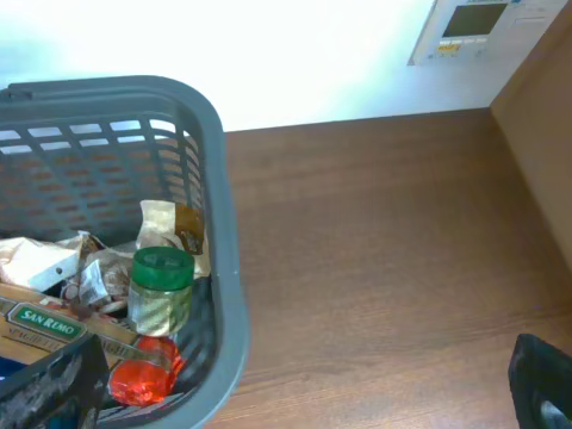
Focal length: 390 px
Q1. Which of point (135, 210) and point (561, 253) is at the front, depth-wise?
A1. The nearer one is point (135, 210).

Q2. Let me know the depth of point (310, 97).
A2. It's 0.646 meters away.

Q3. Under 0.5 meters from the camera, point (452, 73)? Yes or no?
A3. No

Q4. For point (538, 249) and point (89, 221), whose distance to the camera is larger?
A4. Point (538, 249).

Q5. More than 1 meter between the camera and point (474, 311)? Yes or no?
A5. No

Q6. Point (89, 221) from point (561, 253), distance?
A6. I get 0.738 meters.

